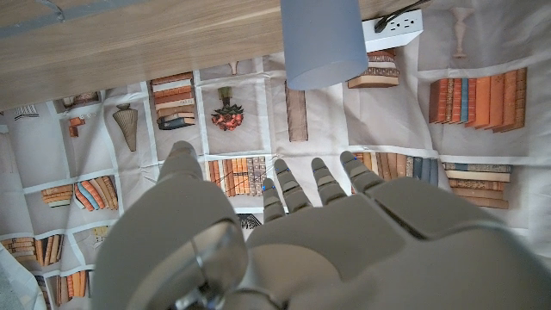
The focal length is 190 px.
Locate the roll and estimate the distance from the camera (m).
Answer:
[325,41], 0.176 m

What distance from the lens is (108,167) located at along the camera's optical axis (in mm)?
621

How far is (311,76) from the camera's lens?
198 mm

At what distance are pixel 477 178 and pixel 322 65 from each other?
563 millimetres

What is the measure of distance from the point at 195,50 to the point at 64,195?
652mm

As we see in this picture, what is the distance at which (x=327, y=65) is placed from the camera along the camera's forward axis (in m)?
0.179

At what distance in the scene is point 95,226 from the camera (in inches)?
25.53

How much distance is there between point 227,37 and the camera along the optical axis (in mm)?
412

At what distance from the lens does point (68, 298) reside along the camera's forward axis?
69.6cm

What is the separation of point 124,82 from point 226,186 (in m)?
0.399

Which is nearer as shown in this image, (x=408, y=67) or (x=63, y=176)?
(x=408, y=67)

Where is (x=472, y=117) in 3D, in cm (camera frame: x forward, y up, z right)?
(46.8, 9.5, 49.1)

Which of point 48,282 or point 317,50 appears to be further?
point 48,282

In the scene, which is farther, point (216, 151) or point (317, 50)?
point (216, 151)

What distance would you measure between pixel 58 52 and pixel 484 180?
38.05 inches

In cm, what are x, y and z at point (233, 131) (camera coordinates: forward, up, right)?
(55.1, 7.6, -10.7)

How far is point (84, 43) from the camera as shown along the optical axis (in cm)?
35.7

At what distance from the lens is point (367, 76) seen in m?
0.485
